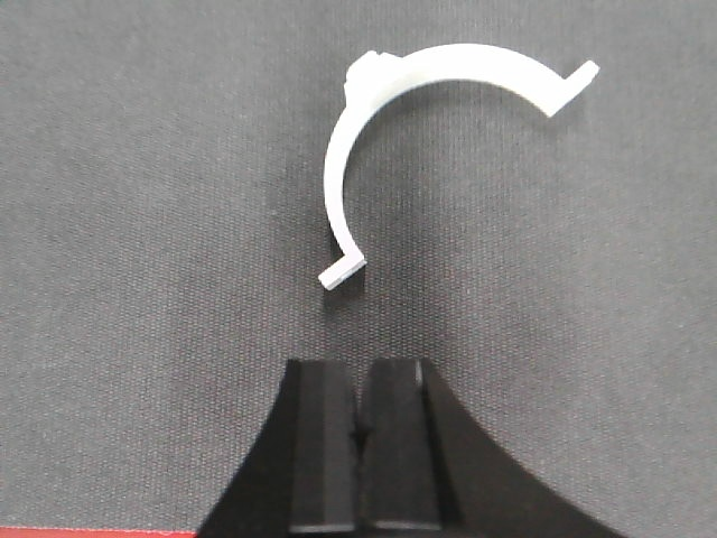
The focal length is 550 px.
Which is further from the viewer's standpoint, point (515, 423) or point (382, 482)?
point (515, 423)

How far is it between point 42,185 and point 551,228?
0.233m

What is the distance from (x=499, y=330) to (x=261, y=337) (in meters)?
0.104

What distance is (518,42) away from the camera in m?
0.259

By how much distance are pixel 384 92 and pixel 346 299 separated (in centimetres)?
9.4

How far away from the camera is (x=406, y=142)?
0.255m

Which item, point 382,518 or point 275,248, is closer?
point 382,518

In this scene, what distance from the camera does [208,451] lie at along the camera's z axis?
0.235m

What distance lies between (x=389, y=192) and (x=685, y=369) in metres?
0.147

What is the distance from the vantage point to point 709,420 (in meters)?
0.234

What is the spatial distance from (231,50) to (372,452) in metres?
0.228

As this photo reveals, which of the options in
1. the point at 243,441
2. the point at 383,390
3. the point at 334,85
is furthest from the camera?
the point at 334,85

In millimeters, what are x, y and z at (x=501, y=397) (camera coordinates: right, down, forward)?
(62, 63, 240)

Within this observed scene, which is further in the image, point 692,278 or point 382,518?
point 692,278

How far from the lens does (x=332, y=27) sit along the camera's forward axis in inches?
10.34

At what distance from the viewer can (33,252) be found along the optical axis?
0.254 m

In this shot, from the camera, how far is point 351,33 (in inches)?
10.30

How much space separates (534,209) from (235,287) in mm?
138

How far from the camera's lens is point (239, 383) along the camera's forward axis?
23.9 cm

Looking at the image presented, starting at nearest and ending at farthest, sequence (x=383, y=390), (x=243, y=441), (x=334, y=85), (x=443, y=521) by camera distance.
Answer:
(x=443, y=521)
(x=383, y=390)
(x=243, y=441)
(x=334, y=85)

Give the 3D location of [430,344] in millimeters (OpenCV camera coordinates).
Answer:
(32, 41, 245)

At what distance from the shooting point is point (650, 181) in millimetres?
249

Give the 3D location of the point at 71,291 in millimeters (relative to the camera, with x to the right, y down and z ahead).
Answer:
(-127, 18, 250)
